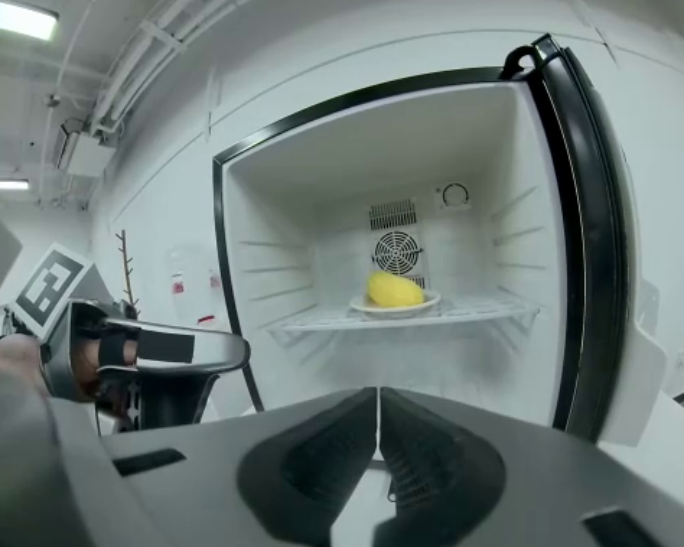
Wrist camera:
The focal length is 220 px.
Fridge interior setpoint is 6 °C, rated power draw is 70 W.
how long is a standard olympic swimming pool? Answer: 50 metres
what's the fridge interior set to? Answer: The fridge interior is set to 6 °C.
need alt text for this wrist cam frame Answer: A gripper faces an open fridge with a yellow object on a white dish on the shelf.
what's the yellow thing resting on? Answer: A white dish
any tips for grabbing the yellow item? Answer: Grip gently, avoid squashing it
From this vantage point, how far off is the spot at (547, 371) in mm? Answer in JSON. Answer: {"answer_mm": 154}
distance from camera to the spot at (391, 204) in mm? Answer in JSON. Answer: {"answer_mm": 401}
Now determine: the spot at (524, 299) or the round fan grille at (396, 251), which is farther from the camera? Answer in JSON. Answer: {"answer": "round fan grille at (396, 251)"}
